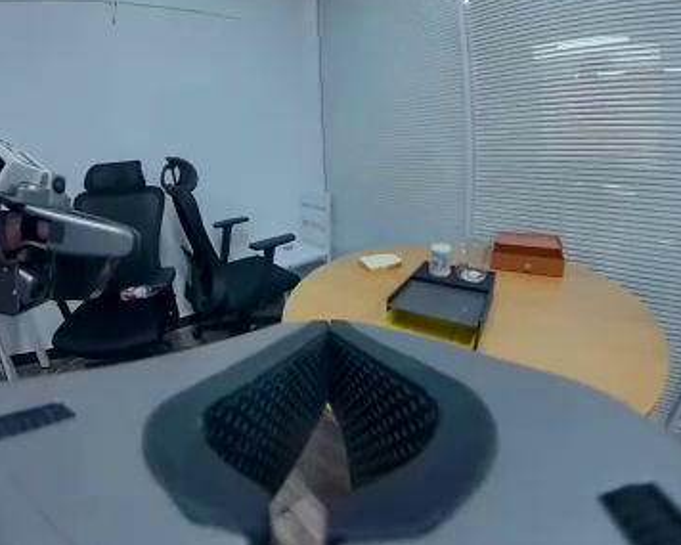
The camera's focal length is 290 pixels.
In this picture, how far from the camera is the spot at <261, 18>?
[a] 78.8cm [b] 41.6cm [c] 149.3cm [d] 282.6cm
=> c
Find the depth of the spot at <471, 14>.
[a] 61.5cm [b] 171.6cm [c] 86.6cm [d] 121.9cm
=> c
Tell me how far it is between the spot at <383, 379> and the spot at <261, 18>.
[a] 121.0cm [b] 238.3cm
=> b
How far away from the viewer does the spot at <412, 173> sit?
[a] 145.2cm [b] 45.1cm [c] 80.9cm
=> a
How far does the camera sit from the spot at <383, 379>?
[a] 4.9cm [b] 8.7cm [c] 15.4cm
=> b
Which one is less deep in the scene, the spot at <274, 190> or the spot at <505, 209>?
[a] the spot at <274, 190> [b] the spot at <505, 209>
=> b
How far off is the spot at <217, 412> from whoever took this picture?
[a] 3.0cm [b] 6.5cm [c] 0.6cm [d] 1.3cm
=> b
